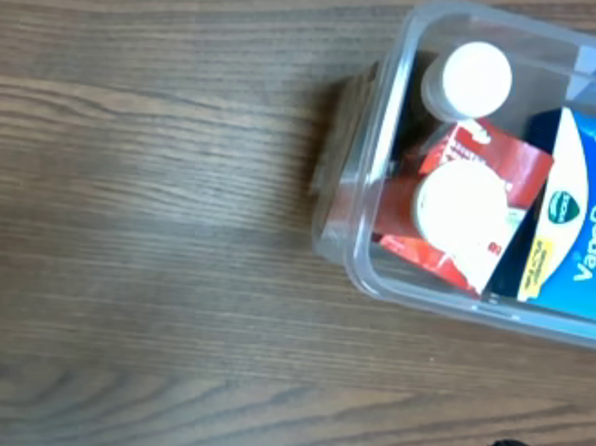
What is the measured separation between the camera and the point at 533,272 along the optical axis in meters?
0.359

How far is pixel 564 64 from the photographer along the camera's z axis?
0.304m

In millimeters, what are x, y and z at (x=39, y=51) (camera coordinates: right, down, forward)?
(-141, -94, 310)

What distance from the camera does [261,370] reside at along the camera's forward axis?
1.159ft

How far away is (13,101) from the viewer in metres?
0.306

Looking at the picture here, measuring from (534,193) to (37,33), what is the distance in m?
0.289

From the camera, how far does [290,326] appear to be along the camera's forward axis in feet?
1.171

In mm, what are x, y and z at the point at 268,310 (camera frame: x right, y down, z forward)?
(-18, 52, 353)

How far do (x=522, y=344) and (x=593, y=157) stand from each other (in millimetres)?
122

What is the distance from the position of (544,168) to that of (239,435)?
23.1 centimetres

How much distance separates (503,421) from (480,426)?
0.055 feet

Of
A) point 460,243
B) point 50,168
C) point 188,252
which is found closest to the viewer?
point 460,243

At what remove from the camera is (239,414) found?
0.350m

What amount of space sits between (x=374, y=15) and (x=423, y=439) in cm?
26.2

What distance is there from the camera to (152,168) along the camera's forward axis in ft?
1.082

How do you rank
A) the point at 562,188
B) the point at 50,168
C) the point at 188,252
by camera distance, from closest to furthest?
the point at 50,168
the point at 188,252
the point at 562,188

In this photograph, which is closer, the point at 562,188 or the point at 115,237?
the point at 115,237

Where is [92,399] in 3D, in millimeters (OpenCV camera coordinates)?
(-119, 103, 325)

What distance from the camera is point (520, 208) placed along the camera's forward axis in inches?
13.85

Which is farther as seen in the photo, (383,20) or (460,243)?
(383,20)

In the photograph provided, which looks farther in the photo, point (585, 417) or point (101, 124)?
point (585, 417)

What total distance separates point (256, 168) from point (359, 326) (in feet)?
0.379

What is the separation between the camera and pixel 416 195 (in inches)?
8.82
